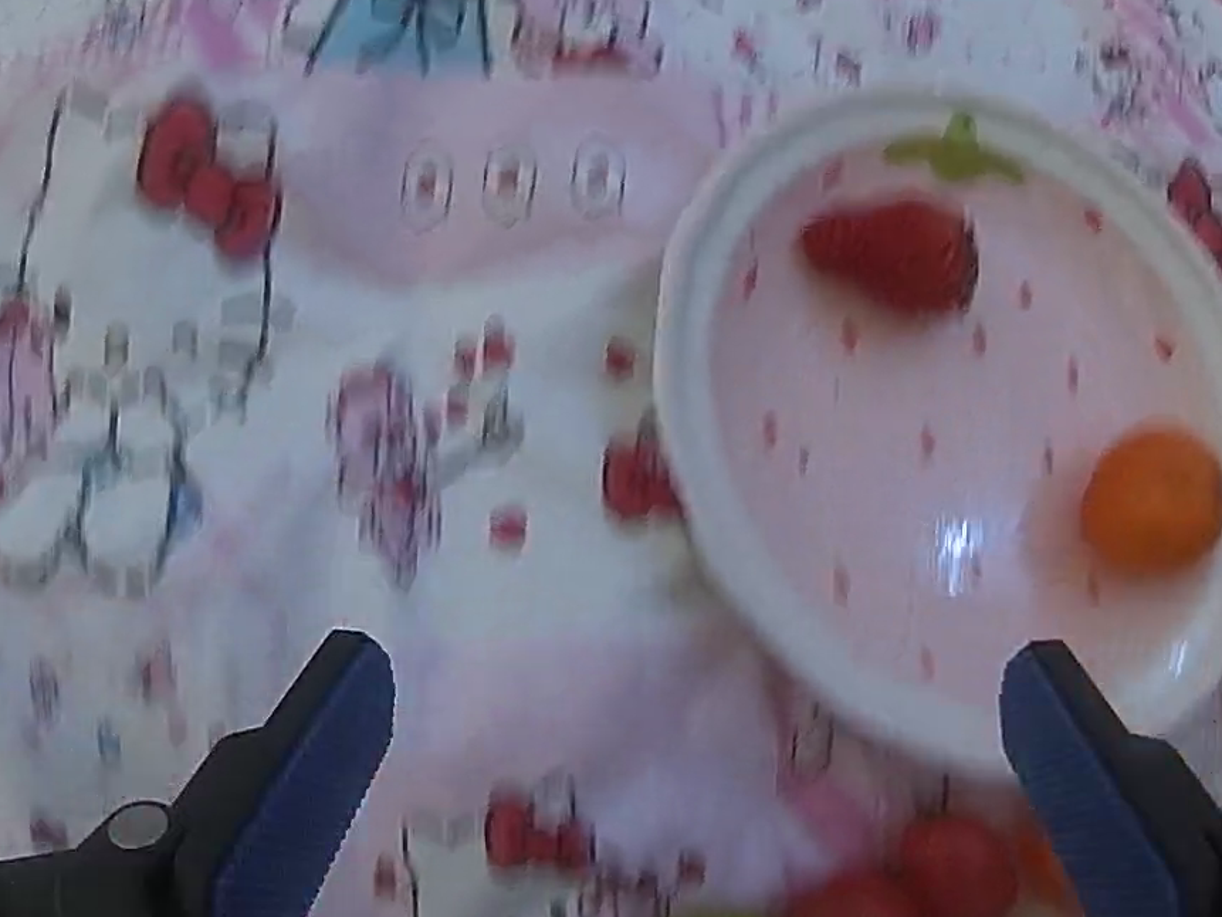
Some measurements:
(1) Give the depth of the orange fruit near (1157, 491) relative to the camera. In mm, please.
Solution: 211 millimetres.
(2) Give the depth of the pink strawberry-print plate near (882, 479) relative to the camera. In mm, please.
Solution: 230 millimetres.
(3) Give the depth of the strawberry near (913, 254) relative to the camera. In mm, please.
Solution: 226 millimetres.
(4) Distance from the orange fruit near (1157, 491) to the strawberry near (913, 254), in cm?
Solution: 9.3 centimetres.
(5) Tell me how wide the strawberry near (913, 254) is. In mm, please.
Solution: 30 millimetres.
